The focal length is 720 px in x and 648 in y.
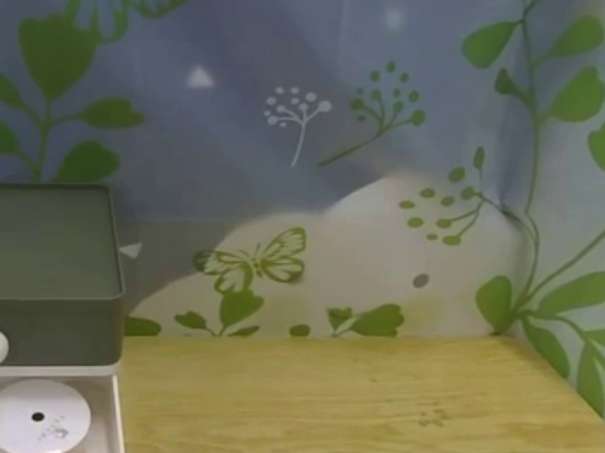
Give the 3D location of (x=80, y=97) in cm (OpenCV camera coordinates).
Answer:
(-18.8, -12.5, 59.9)

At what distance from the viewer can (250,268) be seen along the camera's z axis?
29.81 inches

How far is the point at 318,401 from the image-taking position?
0.741 metres

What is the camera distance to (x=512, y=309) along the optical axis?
882 mm

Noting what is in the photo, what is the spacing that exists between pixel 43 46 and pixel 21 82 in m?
0.041

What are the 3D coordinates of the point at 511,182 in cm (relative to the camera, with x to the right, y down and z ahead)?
(19.4, -5.0, 79.3)

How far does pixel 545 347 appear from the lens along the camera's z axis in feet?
2.853

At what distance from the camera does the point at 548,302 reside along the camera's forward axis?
0.852m

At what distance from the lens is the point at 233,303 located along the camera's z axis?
30.66 inches

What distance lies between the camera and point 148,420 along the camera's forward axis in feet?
2.212

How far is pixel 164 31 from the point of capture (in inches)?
23.46

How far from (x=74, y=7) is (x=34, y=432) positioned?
0.367 metres

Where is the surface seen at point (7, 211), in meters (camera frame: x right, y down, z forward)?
(-0.256, -0.013, 0.601)

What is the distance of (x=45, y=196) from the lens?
2.083ft
